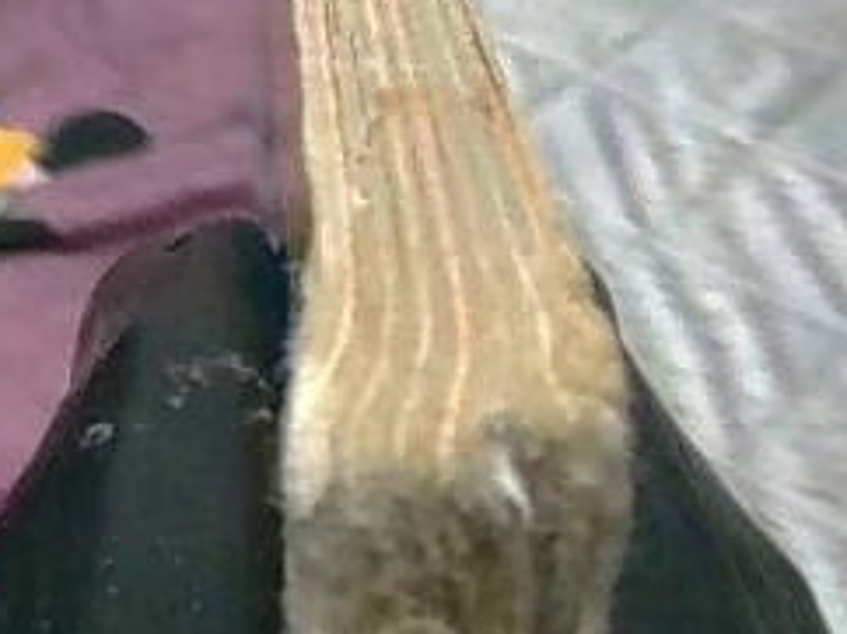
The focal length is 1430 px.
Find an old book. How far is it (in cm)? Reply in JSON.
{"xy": [467, 338], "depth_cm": 6.2}
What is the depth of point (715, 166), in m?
0.672
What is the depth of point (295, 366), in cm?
6.3
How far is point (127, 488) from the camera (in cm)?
6.6
